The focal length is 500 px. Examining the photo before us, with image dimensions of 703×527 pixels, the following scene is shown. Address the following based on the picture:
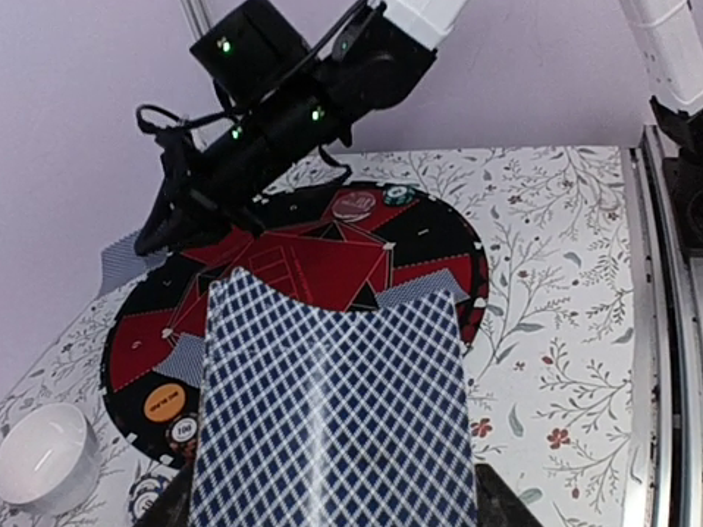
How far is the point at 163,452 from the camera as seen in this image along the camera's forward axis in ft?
1.42

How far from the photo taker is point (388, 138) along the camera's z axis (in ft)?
2.85

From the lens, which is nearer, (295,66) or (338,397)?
(338,397)

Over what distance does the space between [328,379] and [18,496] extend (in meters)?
0.44

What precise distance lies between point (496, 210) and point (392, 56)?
31.9 centimetres

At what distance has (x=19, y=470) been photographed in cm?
38.7

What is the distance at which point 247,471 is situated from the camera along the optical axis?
85 mm

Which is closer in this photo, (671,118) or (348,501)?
(348,501)

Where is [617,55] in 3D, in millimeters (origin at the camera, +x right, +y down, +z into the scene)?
(394, -300, 622)

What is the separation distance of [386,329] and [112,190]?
71.6 cm

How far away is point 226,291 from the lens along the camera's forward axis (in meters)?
0.11

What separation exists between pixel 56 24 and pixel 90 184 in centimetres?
24.7

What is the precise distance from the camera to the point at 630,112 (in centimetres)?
66.9

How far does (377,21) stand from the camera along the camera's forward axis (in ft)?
1.04

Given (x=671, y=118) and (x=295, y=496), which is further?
(x=671, y=118)

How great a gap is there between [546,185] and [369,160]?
303 millimetres

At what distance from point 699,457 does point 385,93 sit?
357mm

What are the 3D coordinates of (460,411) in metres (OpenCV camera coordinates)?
(0.022, 0.030, 0.096)

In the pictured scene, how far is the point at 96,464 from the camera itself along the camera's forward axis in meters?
0.40

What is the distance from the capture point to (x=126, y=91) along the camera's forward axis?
712mm

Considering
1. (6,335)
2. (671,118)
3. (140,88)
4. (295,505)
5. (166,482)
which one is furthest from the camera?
(140,88)

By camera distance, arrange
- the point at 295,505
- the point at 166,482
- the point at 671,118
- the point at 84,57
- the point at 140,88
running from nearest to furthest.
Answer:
1. the point at 295,505
2. the point at 166,482
3. the point at 671,118
4. the point at 84,57
5. the point at 140,88

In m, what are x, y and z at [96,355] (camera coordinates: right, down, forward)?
(-0.325, 0.122, 0.577)
